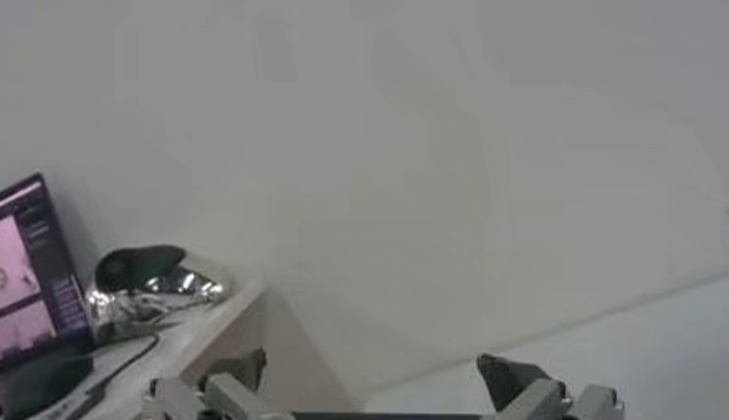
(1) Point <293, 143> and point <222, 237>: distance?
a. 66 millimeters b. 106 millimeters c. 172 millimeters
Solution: c
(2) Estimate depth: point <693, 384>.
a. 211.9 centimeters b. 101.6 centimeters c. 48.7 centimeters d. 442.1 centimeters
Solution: c
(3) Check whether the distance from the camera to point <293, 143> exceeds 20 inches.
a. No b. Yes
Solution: b
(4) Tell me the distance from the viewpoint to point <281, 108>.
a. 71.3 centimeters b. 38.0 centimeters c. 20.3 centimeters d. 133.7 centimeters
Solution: a
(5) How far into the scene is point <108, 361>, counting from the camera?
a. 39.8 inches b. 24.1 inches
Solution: b
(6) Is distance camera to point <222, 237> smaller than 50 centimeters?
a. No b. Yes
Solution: a
